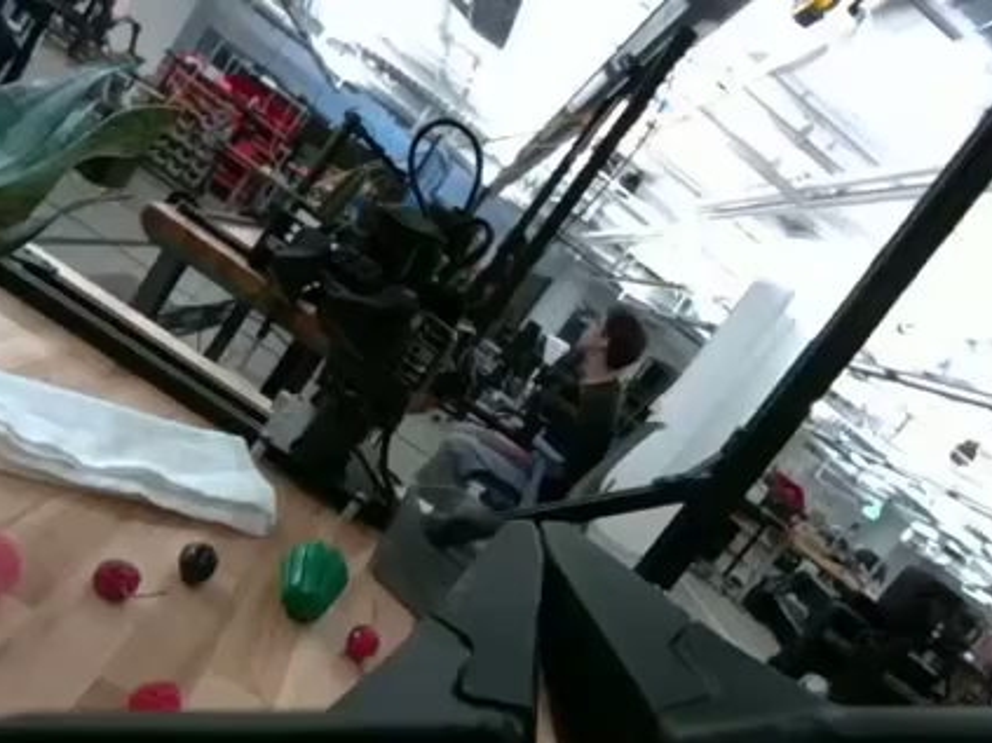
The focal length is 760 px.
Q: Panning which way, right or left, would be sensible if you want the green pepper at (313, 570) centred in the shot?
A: Left
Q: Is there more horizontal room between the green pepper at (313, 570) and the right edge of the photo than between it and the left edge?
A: Yes
